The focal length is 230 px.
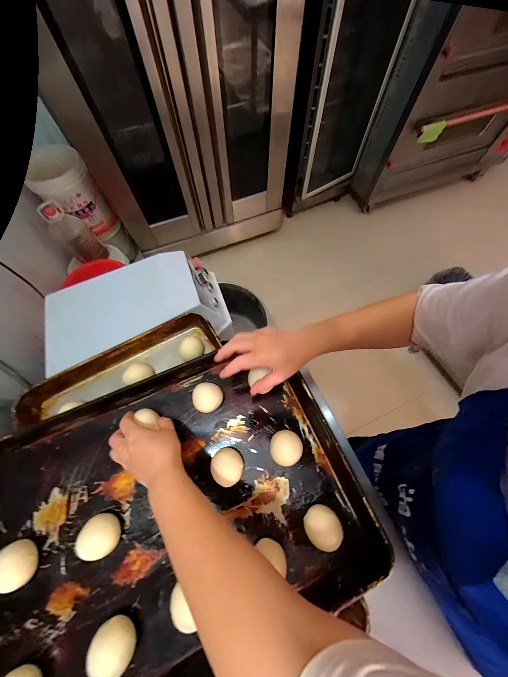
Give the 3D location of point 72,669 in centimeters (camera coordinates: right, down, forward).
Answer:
(-24.3, 44.4, 31.0)

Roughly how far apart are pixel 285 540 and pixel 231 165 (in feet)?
5.327

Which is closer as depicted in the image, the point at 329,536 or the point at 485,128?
the point at 329,536

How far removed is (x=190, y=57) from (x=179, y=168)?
386mm

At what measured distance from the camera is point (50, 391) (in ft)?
1.588

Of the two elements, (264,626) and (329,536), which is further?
(329,536)

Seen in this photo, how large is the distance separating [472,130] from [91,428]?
249.2 centimetres

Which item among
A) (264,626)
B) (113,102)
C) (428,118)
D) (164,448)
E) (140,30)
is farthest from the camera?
(428,118)

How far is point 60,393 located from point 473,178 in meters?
3.017

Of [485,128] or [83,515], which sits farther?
[485,128]

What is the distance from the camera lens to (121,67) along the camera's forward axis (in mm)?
887

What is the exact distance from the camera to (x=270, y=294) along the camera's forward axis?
2.259m

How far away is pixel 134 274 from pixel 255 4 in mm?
1632

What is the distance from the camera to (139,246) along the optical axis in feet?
4.775

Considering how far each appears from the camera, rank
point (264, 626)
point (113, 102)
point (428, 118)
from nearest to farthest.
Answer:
point (264, 626)
point (113, 102)
point (428, 118)

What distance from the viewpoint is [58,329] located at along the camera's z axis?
2.267ft

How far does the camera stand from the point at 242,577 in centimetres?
21.0

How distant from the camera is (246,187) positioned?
140.8cm

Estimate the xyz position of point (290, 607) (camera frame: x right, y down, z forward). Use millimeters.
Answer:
(31, 230, 197)

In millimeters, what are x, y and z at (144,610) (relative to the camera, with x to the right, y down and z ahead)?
(-161, 399, 338)

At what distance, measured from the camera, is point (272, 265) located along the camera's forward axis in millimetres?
2073

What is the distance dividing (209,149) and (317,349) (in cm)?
132.0

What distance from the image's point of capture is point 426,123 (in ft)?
4.251
